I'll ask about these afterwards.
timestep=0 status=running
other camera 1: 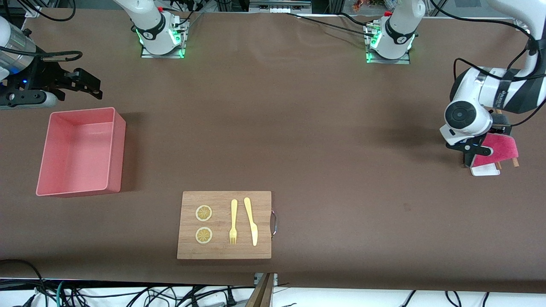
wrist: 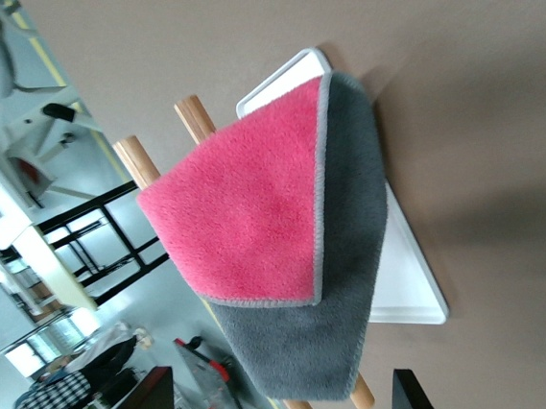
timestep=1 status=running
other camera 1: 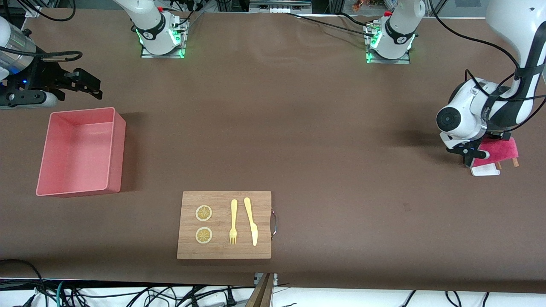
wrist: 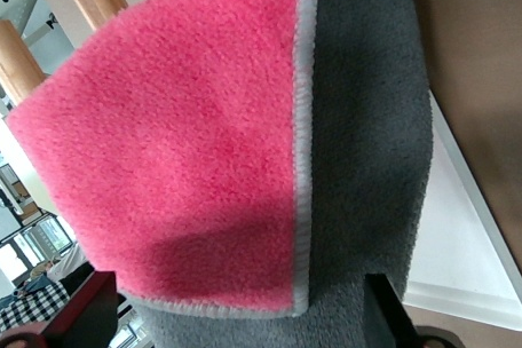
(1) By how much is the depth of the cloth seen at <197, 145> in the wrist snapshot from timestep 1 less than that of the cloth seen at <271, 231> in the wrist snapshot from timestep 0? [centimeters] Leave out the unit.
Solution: 7.6
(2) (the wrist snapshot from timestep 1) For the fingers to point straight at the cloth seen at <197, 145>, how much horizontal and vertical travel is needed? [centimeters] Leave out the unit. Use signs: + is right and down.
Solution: [-1.3, -5.4]
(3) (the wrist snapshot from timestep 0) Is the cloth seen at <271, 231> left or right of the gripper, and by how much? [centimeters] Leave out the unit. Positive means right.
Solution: -1.2
